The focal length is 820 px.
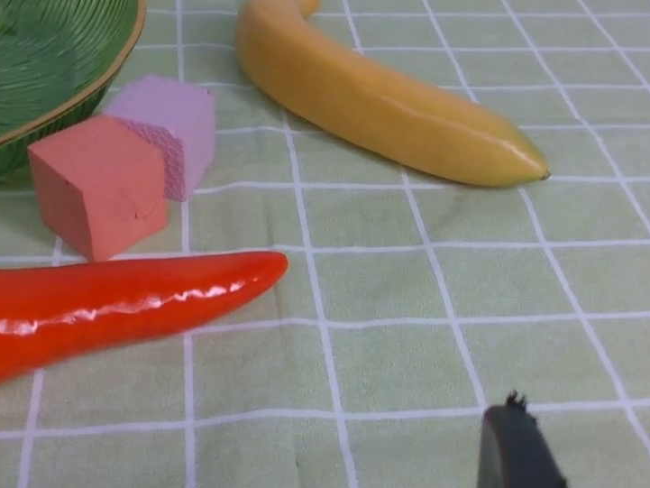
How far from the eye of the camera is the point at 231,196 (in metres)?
0.33

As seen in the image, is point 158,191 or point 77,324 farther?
point 158,191

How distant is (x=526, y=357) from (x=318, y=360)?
7.0 centimetres

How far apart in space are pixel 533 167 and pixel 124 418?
192 millimetres

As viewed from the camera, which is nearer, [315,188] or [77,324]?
[77,324]

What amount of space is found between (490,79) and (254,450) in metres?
0.24

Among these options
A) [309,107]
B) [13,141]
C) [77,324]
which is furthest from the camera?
[309,107]

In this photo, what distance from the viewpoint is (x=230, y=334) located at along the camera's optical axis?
27.7 centimetres

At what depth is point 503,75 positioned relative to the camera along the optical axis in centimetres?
40.9

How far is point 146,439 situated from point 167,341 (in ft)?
0.13

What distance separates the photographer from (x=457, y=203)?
0.34 meters

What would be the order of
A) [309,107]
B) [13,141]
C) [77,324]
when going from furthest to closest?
[309,107] > [13,141] > [77,324]

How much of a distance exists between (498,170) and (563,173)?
1.31 inches

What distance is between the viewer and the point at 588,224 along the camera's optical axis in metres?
0.33

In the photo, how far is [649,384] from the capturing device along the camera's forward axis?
0.27m

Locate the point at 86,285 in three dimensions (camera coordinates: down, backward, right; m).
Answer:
(0.013, -0.258, -0.076)

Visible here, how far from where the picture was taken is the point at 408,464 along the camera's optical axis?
0.24m

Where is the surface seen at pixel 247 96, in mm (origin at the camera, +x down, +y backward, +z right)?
(-69, -386, -37)

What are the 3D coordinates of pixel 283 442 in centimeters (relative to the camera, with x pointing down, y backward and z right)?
(6.0, -24.6, -1.3)

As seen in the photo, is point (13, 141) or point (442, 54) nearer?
point (13, 141)

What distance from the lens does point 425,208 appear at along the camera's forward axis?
332 millimetres

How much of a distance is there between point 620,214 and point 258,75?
169 mm

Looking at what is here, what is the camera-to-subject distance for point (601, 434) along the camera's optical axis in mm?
257
